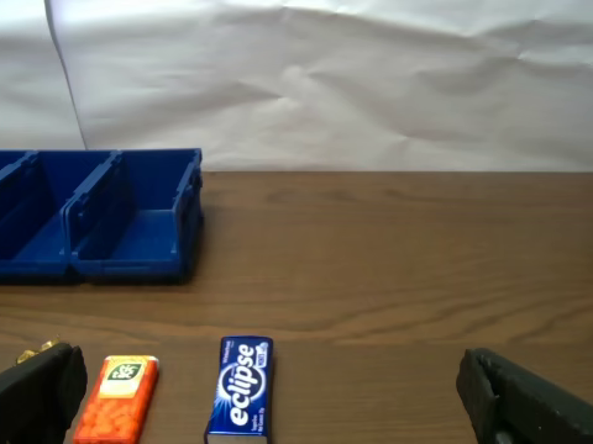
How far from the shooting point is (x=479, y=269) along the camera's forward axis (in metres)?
0.417

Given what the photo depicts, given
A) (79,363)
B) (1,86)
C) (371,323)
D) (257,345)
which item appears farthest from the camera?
(1,86)

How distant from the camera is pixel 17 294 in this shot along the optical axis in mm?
361

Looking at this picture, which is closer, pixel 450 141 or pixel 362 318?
pixel 362 318

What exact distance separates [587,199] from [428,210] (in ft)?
0.745

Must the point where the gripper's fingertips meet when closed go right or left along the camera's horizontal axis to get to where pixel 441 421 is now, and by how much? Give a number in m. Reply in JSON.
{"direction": "right", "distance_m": 0.100}

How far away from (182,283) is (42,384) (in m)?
0.312

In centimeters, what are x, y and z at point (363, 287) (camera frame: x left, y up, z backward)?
(-6.3, -6.3, -38.6)

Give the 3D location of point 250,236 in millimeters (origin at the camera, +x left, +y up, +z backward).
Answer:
(53, -16, -460)

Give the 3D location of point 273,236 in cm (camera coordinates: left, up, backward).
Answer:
(2.7, -1.6, -46.1)

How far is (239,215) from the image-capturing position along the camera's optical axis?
19.74 inches

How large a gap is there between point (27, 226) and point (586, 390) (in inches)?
21.00

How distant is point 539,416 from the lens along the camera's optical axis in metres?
0.073

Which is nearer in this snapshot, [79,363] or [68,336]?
[79,363]

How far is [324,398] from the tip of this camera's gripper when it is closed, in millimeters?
204

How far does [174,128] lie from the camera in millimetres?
577

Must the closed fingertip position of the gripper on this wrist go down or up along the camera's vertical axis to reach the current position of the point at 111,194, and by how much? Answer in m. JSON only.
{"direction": "up", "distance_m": 0.061}

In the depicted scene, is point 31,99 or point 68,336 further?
point 31,99

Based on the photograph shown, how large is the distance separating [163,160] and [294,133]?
204 millimetres

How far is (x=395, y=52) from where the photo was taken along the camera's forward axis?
1.783 ft

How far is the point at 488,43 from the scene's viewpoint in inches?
21.38

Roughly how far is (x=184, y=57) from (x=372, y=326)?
415 millimetres

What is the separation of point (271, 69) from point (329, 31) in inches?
3.48

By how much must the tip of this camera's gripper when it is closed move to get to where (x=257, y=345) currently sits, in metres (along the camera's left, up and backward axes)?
(0.023, -0.058, -0.189)

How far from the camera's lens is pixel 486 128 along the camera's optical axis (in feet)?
1.986

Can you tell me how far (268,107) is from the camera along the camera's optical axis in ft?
1.872

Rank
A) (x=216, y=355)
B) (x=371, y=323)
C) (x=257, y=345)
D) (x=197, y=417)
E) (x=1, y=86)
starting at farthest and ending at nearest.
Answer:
(x=1, y=86)
(x=371, y=323)
(x=216, y=355)
(x=257, y=345)
(x=197, y=417)
